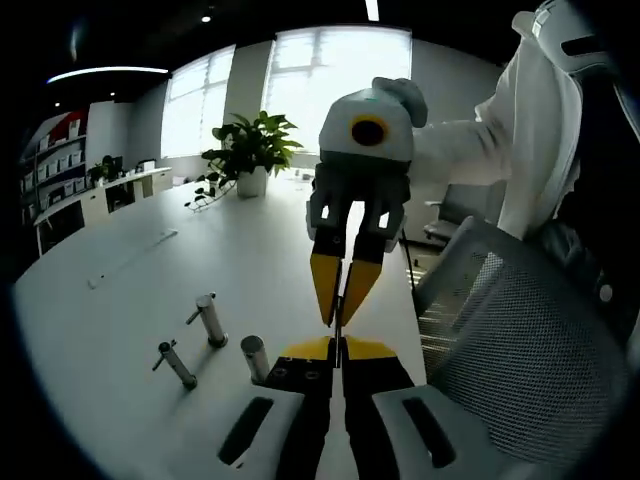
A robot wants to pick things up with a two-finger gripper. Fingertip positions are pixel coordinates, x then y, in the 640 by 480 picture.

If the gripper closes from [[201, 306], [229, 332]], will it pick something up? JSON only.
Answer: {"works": true}

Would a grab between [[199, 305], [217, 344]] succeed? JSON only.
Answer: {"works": true}

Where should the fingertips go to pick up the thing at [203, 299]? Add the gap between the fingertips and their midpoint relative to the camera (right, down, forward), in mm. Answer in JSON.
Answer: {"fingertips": [[184, 323], [236, 321]], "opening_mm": 64, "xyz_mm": [-135, 86, 192]}

